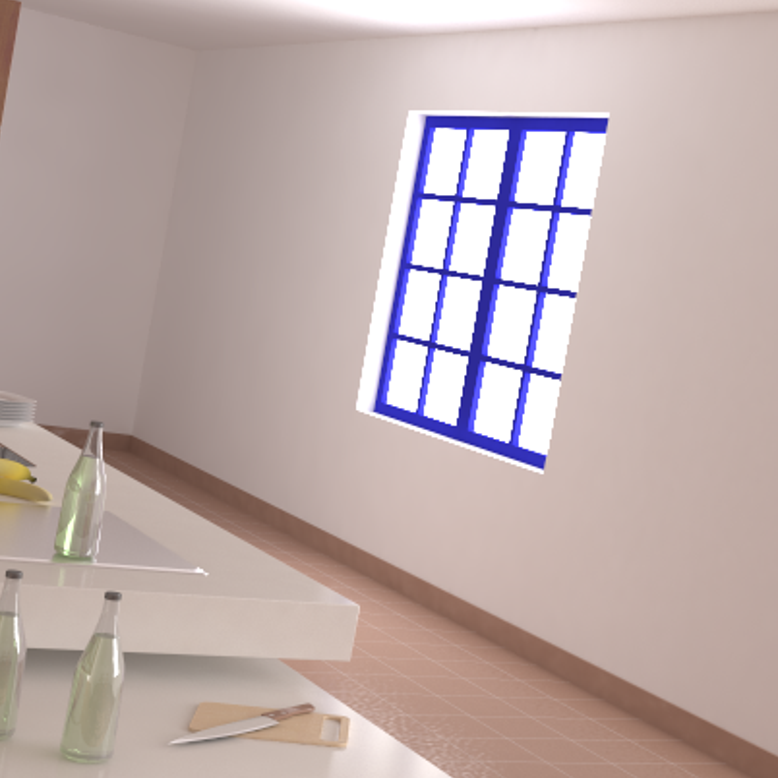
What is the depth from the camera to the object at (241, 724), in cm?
262.6
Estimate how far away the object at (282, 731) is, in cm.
267.7
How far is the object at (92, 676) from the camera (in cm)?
234.2
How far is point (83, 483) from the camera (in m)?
2.88
